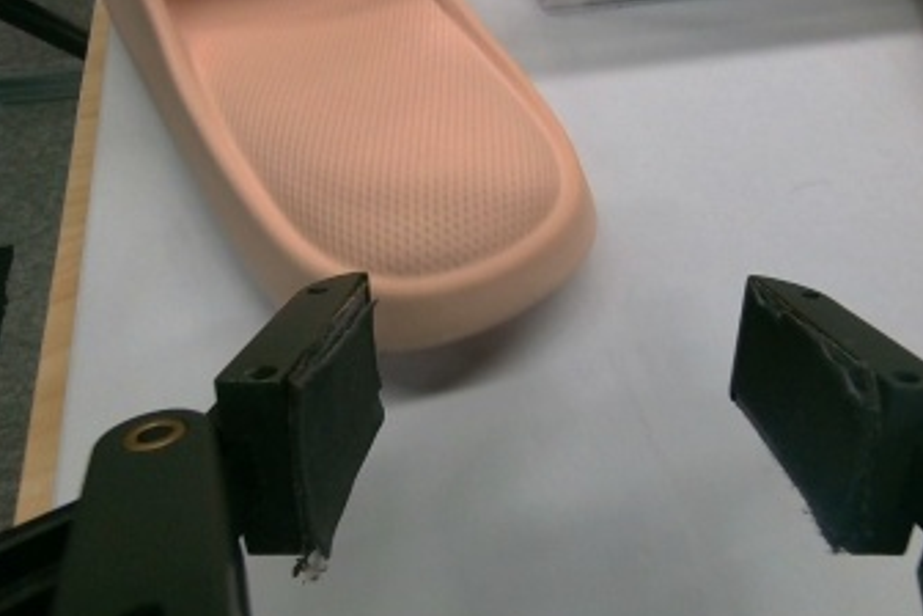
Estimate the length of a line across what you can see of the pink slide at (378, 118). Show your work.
Real size ≈ 8.7 cm
Edges: (217, 208), (500, 51)
Size in pixels = √((500 − 217)² + (208 − 51)²) = 324 px
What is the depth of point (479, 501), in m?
0.134
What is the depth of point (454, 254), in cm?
12.8
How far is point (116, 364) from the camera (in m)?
0.144
